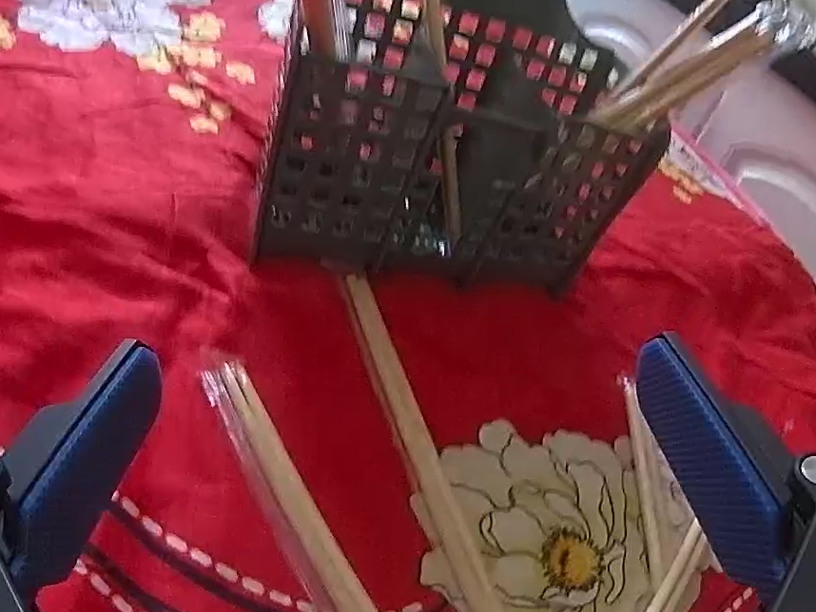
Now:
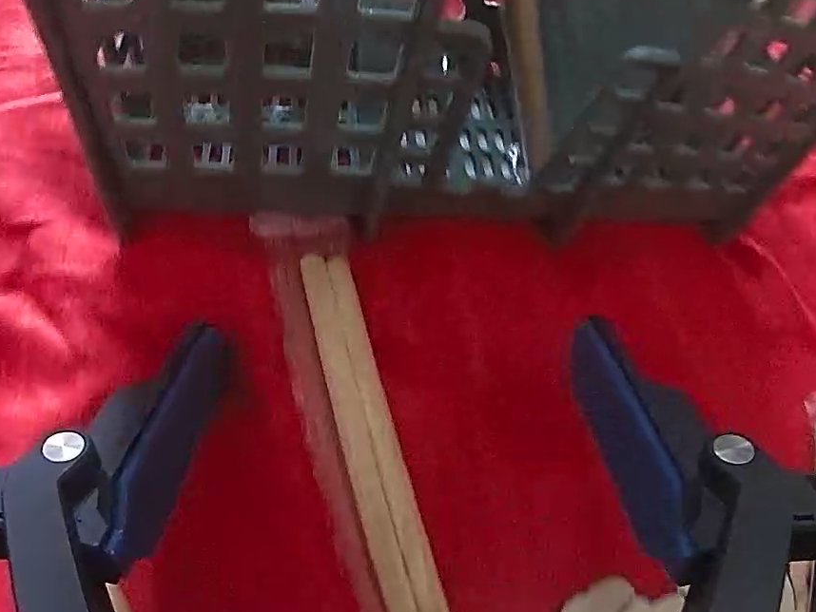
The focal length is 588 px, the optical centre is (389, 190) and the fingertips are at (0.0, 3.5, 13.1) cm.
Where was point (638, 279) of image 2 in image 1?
[508, 307]
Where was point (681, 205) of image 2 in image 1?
[530, 272]
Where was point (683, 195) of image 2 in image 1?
[529, 265]
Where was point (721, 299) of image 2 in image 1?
[557, 321]
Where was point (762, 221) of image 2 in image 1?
[582, 286]
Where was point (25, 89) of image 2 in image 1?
[192, 185]
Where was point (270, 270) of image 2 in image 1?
[332, 279]
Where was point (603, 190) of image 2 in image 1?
[486, 259]
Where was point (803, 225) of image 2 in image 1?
[611, 291]
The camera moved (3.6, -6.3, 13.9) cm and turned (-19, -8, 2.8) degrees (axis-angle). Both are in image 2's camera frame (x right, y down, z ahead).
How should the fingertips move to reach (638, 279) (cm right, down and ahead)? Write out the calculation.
Match in image 1: (508, 307)
Lens distortion: large, but it has little effect on this depth
With the camera's turn undone = (508, 307) rotated by (19, 8, -2.8) degrees = (597, 102)
Disparity in y = 102 - 279 = -177 px
Pixels from centre = 102 - 190 = -88 px
Depth = (focal length * move down - pixels from centre * move ahead) / disparity = (588 * (-6.3) - (-88) * 13.9) / (-177) = (-3704.4 - (-1223.2)) / (-177) = -2481.2 / (-177) = 14.0 cm
Right of the camera: about 6.4 cm
Down from the camera: about 2.3 cm
Offset = (right, down, depth) - fingertips = (6.4, 2.3, 14.0) - (0.0, 3.5, 13.1) = (6.4, -1.2, 0.9) cm
Between the fingers? no
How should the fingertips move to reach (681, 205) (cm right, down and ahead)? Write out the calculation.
Match in image 1: (530, 272)
Lens distortion: large, but it has little effect on this depth
With the camera's turn undone = (530, 272) rotated by (19, 8, -2.8) degrees = (622, 64)
Disparity in y = 64 - 205 = -141 px
Pixels from centre = 64 - 190 = -126 px
Depth = (focal length * move down - pixels from centre * move ahead) / disparity = (588 * (-6.3) - (-126) * 13.9) / (-141) = (-3704.4 - (-1751.4)) / (-141) = -1953 / (-141) = 13.9 cm
Right of the camera: about 7.6 cm
Down from the camera: about 0.4 cm
Offset = (right, down, depth) - fingertips = (7.6, 0.4, 13.9) - (0.0, 3.5, 13.1) = (7.6, -3.1, 0.8) cm
Between the fingers? no
